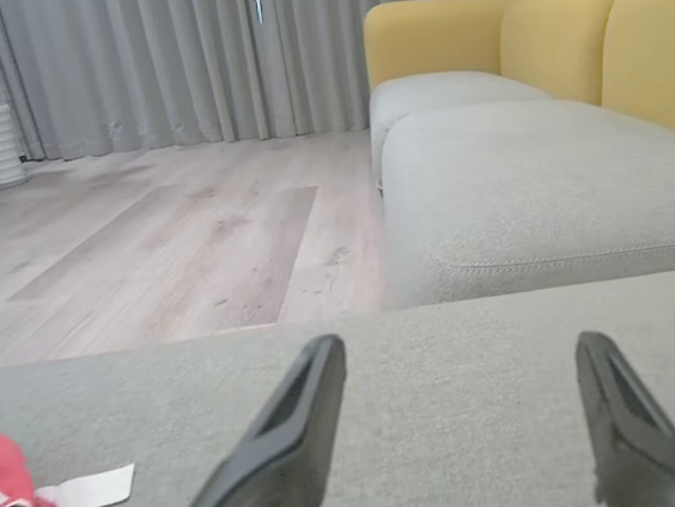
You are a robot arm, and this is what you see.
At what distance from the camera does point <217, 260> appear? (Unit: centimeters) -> 173.7 cm.
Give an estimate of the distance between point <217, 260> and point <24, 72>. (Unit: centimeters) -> 260.5 cm.
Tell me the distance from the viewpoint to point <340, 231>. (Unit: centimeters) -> 185.2 cm.
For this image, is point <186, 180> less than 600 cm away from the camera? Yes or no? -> Yes.
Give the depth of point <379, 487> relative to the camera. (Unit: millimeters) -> 236 mm.
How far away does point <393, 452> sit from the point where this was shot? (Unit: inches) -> 10.0 in.
